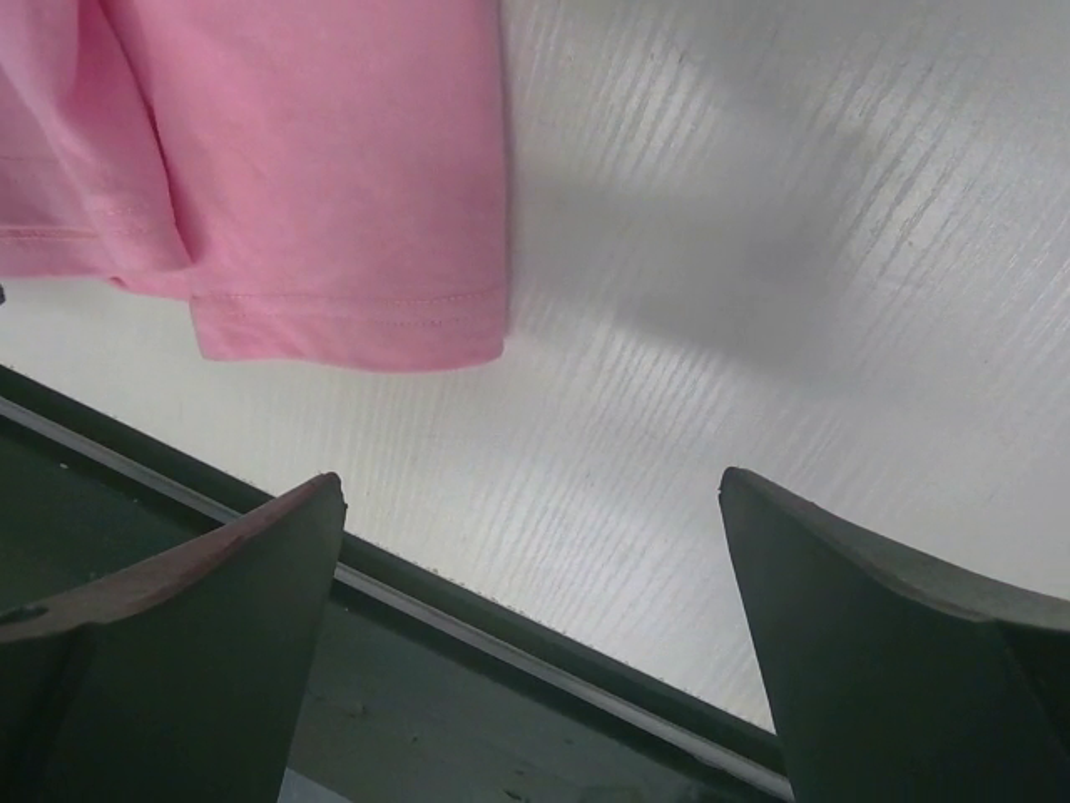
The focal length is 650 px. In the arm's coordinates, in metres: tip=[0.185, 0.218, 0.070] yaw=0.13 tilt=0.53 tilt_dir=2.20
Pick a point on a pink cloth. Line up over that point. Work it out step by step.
Pink cloth: pixel (285, 166)
Going straight down, the gripper lands at: (584, 392)
Offset right in the picture ≈ -0.091 m
Offset up in the picture ≈ 0.065 m
Picture right, in the arm's axes = (cos(yaw), sin(yaw)) = (cos(0.13), sin(0.13)) = (0.992, 0.130)
Picture up, in the arm's axes = (-sin(yaw), cos(yaw)) = (-0.130, 0.992)
Move = offset right · picture right + offset up · picture up = -0.091 · (0.992, 0.130) + 0.065 · (-0.130, 0.992) = (-0.099, 0.053) m
Target = tip + move = (0.185, 0.218) + (-0.099, 0.053) = (0.086, 0.271) m
Distance to move = √((-0.099)² + 0.053²) = 0.112 m
Lined up before the move (within 0.02 m)? 0.112 ≥ 0.02, so no
